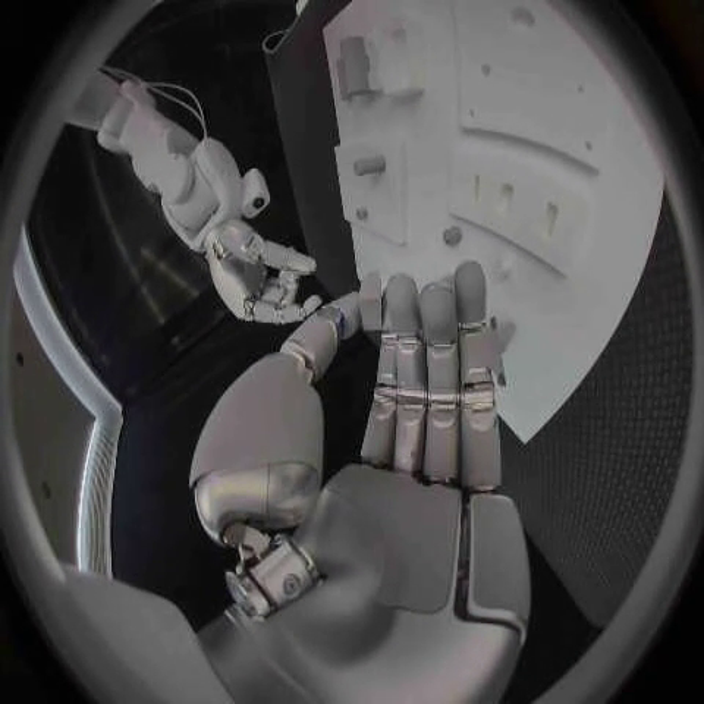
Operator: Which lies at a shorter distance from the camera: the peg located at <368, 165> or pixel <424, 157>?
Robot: pixel <424, 157>
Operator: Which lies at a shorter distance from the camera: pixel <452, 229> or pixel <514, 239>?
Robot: pixel <514, 239>
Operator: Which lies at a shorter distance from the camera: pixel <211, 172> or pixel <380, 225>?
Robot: pixel <211, 172>
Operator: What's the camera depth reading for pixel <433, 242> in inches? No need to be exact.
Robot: 8 inches
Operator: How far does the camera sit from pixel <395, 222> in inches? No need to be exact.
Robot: 9 inches
